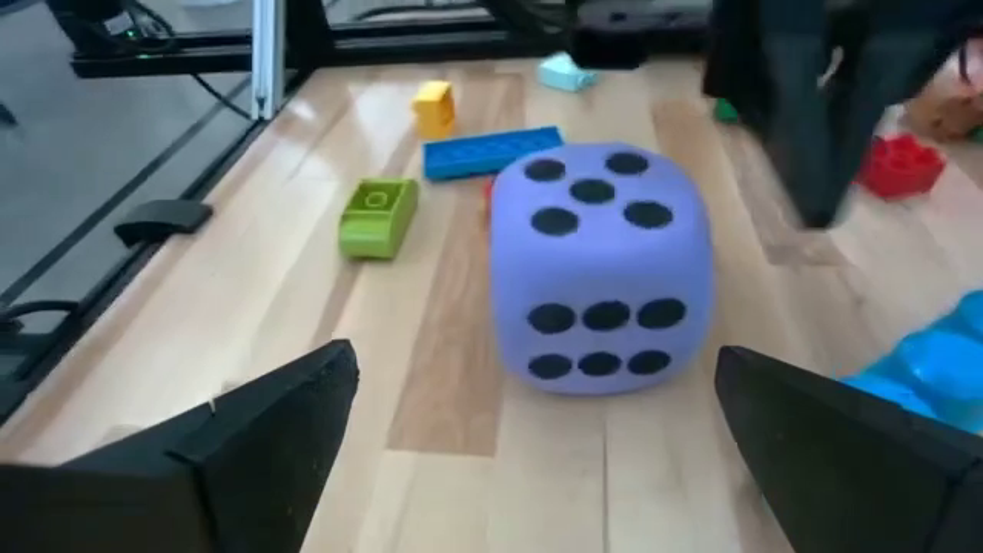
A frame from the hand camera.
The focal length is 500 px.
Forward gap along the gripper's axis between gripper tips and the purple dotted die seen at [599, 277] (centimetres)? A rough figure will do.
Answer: Approximately 6 centimeters.
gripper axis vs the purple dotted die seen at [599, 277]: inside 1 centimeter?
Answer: Nope.
